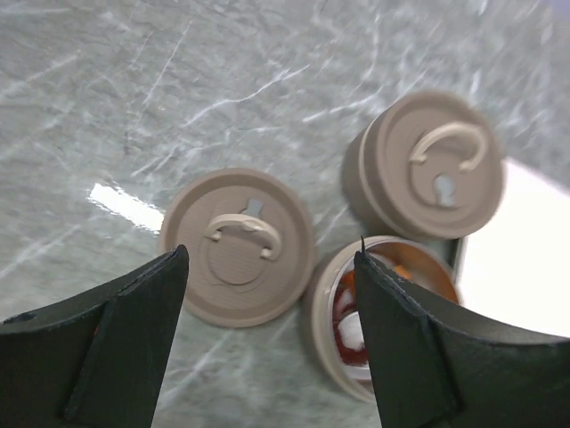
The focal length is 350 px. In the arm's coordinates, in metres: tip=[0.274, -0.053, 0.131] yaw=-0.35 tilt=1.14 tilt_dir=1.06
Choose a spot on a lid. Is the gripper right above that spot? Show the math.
Lid: at (244, 227)
Spot straight below the gripper: (227, 273)
Error right in the picture ≈ 0.006 m
Error up in the picture ≈ 0.029 m
Picture right, in the arm's axes = (cos(yaw), sin(yaw)) = (cos(-0.35), sin(-0.35)) = (0.939, -0.343)
Picture up, in the arm's axes = (-sin(yaw), cos(yaw)) = (0.343, 0.939)
Move = error right · picture right + error up · picture up = 0.006 · (0.939, -0.343) + 0.029 · (0.343, 0.939) = (0.016, 0.025) m
Goal = tip + move = (0.274, -0.053) + (0.016, 0.025) = (0.290, -0.028) m
Distance to move = √(0.016² + 0.025²) = 0.030 m
Lined up (within 0.02 m)? 0.030 ≥ 0.02, so no
